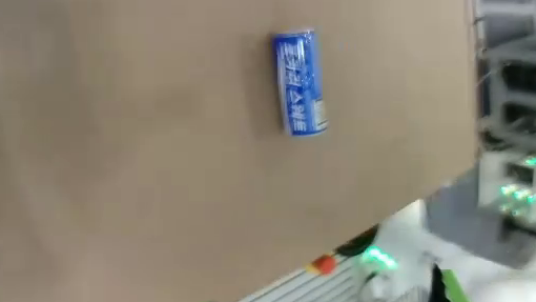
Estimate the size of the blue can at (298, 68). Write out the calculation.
Real span ≈ 12.5 cm
Opposite edges: (294, 32), (306, 134)
Span in the image = √((306 − 294)² + (134 − 32)²) = 103 px
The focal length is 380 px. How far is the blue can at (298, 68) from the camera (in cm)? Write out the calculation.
Distance = focal length × real span ÷ span in the image = 380 × 12.5 ÷ 103 = 46.1 cm
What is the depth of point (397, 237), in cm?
82.8
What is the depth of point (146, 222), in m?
0.422
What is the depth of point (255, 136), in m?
0.474
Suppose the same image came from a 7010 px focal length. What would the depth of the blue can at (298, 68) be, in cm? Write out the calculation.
Distance = focal length × real span ÷ span in the image = 7010 × 12.5 ÷ 103 = 850.7 cm
